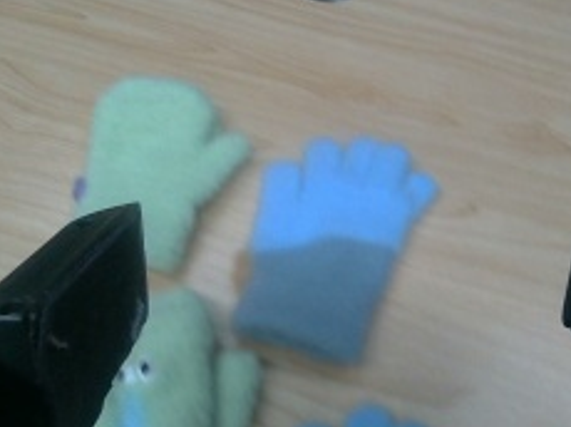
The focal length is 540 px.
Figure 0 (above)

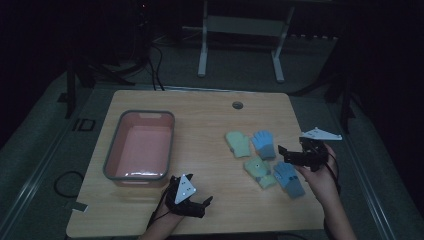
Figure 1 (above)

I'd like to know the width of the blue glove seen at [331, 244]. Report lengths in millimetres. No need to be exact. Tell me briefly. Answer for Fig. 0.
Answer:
70 millimeters or so.
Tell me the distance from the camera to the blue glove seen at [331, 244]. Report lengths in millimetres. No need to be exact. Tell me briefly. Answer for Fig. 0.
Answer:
Close to 255 millimeters.
